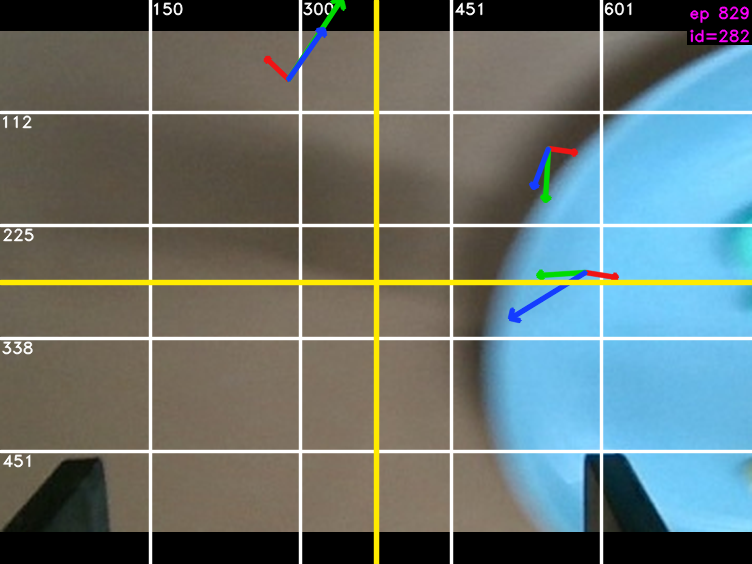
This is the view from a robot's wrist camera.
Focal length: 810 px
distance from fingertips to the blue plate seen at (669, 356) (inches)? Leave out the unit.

4.6

